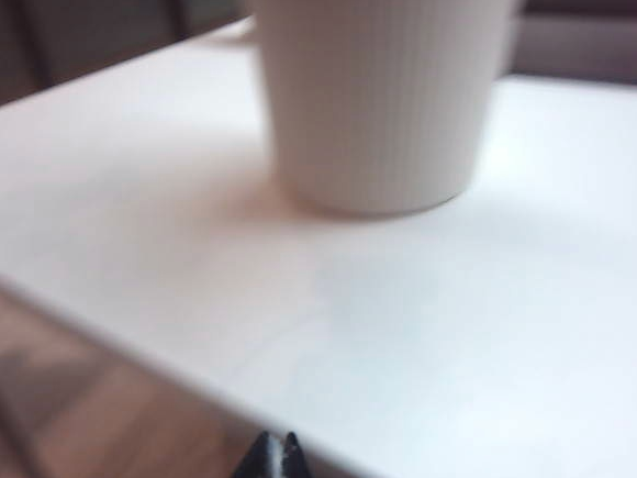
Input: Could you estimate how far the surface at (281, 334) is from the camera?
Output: The surface at (281, 334) sits about 30.2 cm away.
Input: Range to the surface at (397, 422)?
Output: About 24.6 cm.
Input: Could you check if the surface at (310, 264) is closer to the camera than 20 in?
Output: Yes
